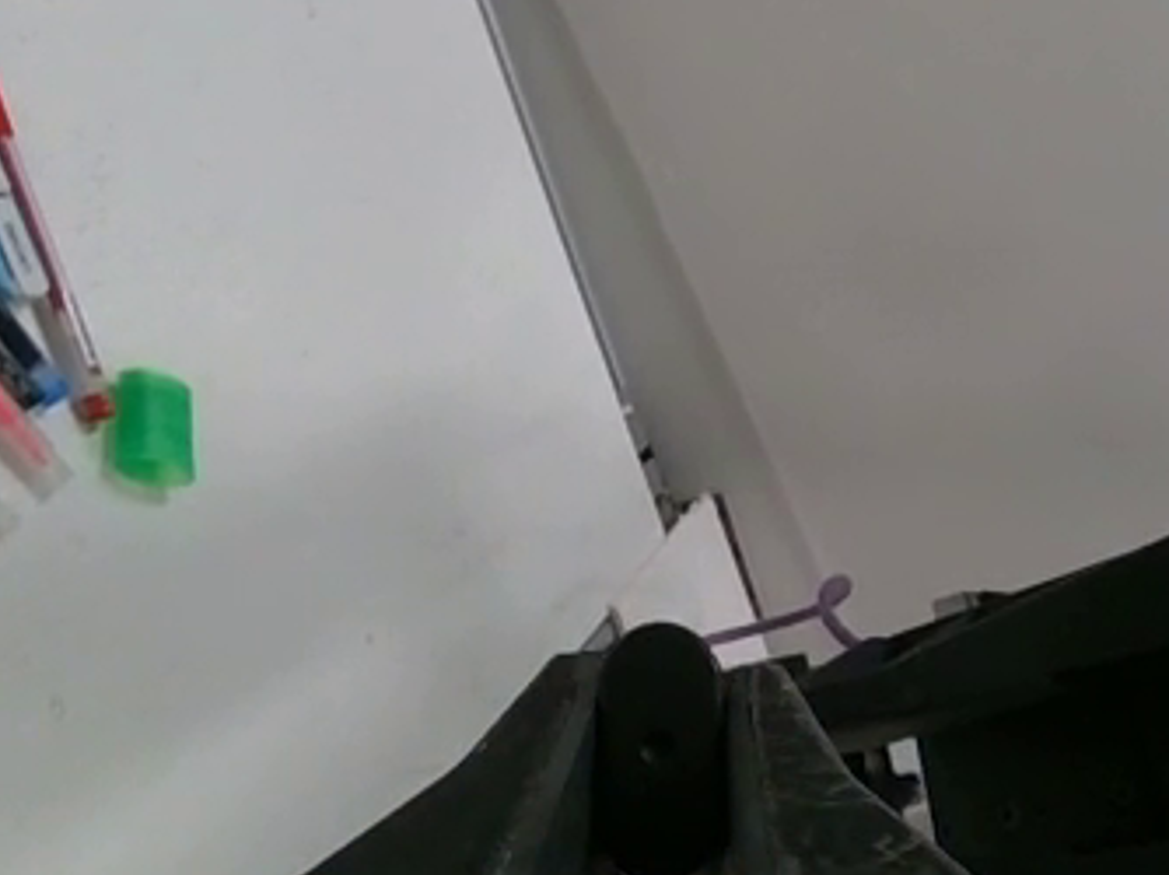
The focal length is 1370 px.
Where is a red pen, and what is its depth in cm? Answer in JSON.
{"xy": [61, 313], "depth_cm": 39.3}
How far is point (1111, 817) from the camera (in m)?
0.238
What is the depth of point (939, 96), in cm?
79.8
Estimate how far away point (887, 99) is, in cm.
80.3
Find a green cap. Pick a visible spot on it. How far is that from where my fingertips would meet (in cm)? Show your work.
Where the fingertips would meet: pixel (666, 683), depth ≈ 14.9 cm
Green cap: pixel (155, 428), depth ≈ 41.1 cm
Ahead = object depth − fingertip depth = 41.1 − 14.9 = 26.2 cm
Right of the fingertips ≈ -16.4 cm
Down from the fingertips ≈ -4.8 cm
Straight-line distance = √(ahead² + right² + down²) = √(26.2² + (-16.4)² + (-4.8)²) = 31.3 cm
